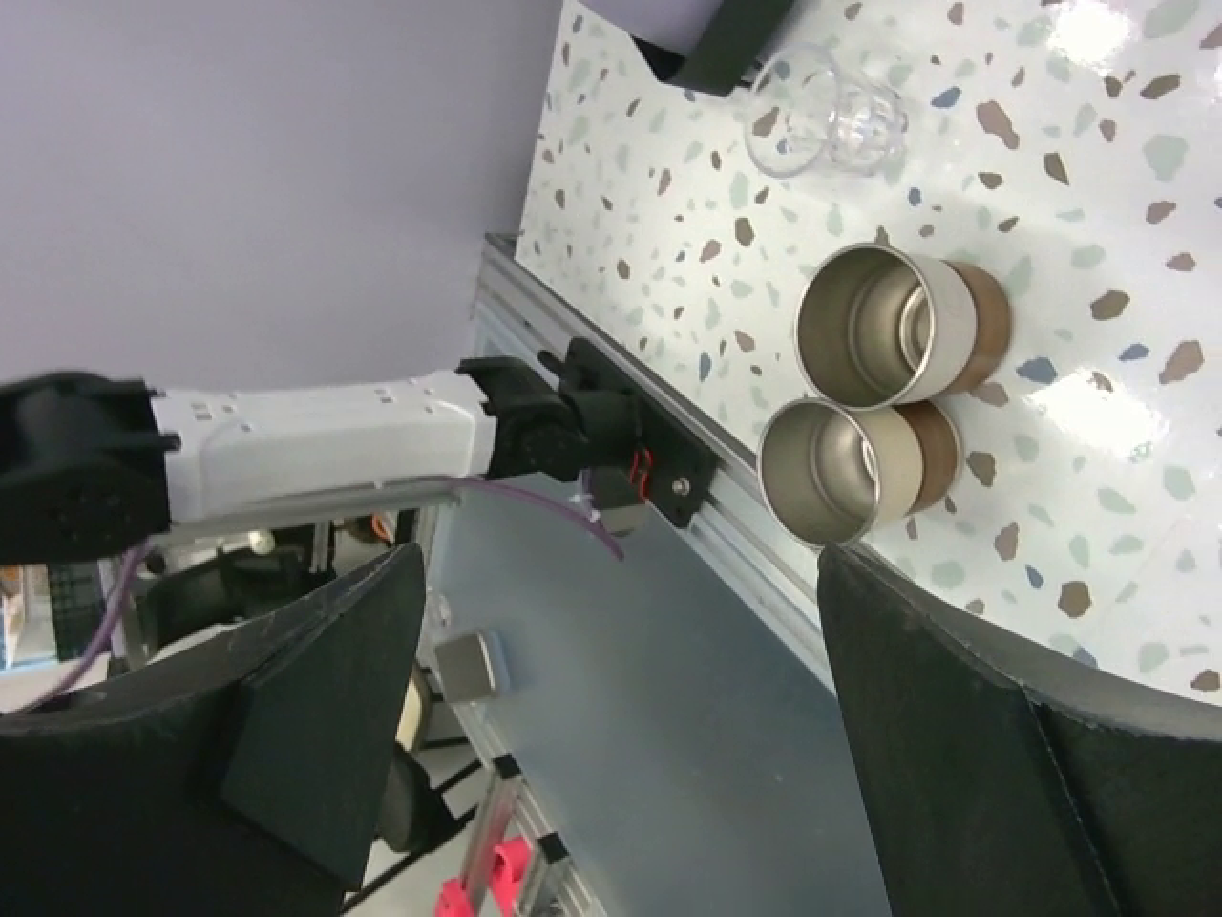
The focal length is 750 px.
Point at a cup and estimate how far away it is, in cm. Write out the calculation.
Location: (842, 472)
Edges: (758, 471), (954, 478)
Size in the image = √((954 − 758)² + (478 − 471)²) = 196 px
Actual size ≈ 10.2 cm
Distance = focal length × actual size / size in the image = 750 × 10.2 / 196 = 39.0 cm
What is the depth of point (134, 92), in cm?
55.2
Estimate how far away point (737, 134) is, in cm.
50.2
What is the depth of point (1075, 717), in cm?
6.4
